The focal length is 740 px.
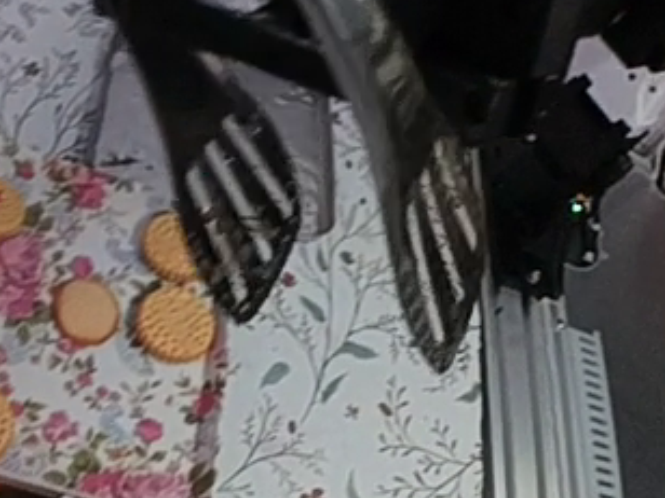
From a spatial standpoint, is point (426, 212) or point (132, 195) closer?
point (426, 212)

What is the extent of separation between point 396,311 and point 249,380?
135 mm

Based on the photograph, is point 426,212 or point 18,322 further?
point 18,322

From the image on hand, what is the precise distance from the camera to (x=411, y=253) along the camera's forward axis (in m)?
0.134

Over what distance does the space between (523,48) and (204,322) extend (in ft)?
1.018

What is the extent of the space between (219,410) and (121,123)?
223mm

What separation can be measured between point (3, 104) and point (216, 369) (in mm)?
236

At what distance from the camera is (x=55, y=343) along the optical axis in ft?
1.269

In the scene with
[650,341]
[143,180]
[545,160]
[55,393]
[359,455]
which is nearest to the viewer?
[55,393]

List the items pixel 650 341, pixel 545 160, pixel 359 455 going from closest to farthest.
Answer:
pixel 359 455, pixel 545 160, pixel 650 341

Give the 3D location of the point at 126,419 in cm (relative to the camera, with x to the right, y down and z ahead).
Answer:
(-11.2, 9.3, 38.4)

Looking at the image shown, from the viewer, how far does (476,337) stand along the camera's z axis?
549mm

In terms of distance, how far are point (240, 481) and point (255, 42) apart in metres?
0.313

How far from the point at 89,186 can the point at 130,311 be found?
0.090m

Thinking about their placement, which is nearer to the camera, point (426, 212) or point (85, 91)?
point (426, 212)

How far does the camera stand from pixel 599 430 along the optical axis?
1.810 ft

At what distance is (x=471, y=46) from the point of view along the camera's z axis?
6.40 inches

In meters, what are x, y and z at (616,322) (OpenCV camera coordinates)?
(0.261, 0.069, 0.643)

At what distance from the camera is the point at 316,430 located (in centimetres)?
44.0

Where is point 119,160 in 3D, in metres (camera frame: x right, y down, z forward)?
(-0.144, -0.060, 0.483)

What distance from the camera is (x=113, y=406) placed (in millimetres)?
385

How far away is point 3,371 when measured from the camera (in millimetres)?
364

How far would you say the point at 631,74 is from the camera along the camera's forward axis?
1.650 feet
